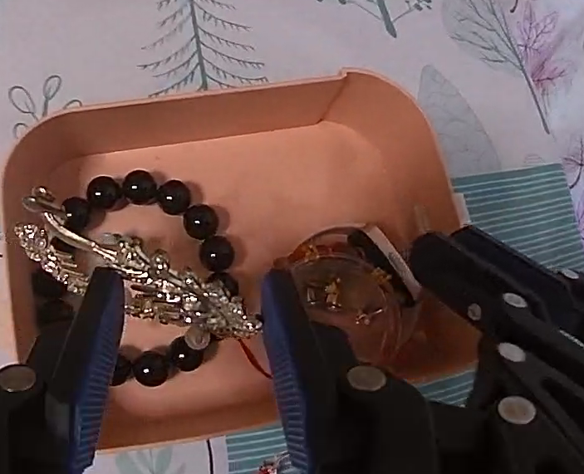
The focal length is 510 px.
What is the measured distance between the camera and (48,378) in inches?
3.12

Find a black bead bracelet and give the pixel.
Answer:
(200, 219)

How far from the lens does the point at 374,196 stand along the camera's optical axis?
0.250m

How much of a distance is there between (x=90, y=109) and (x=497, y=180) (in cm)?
21.8

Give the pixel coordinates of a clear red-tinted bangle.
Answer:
(341, 294)

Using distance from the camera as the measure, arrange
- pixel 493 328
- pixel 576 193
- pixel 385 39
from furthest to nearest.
pixel 576 193, pixel 385 39, pixel 493 328

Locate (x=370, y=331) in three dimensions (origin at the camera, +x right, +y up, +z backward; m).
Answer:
(0.034, -0.040, -0.211)

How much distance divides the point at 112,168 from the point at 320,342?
0.155m

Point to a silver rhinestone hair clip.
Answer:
(142, 269)

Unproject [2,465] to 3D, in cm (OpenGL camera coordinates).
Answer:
(-3.8, -3.4, -5.9)

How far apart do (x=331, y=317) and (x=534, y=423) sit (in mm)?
136

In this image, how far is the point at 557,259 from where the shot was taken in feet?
0.909

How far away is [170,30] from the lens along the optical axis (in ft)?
0.799

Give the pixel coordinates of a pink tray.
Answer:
(375, 128)

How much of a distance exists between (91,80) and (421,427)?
0.219 m

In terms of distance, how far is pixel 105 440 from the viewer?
16.7 cm

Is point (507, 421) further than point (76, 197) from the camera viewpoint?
No

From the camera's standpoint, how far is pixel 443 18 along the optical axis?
0.295m

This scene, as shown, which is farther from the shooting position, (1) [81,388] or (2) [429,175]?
(2) [429,175]

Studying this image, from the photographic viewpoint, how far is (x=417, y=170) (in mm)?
226

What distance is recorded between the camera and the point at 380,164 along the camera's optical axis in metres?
0.253
